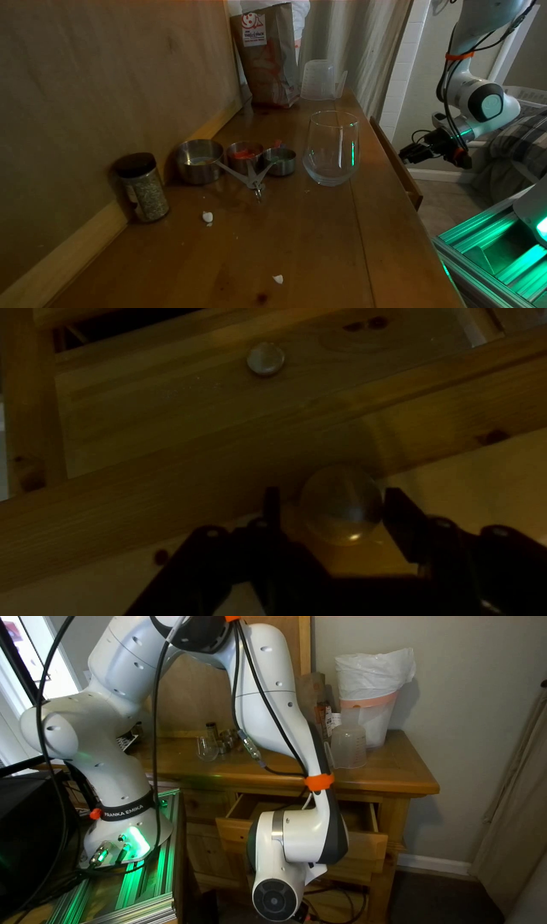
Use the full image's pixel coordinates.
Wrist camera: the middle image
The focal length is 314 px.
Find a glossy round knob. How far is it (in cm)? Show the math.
Pixel: (341, 507)
Opposite edges: (312, 475), (369, 533)
Size in the image = √((369 − 312)² + (533 − 475)²) = 81 px
True size ≈ 4.6 cm
Depth = focal length × true size / size in the image = 314 × 4.6 / 81 = 17.8 cm
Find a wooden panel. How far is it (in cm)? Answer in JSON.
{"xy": [170, 406], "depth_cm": 37.7}
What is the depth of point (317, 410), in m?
0.211
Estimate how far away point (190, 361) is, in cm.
39.3
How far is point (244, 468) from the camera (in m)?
0.206
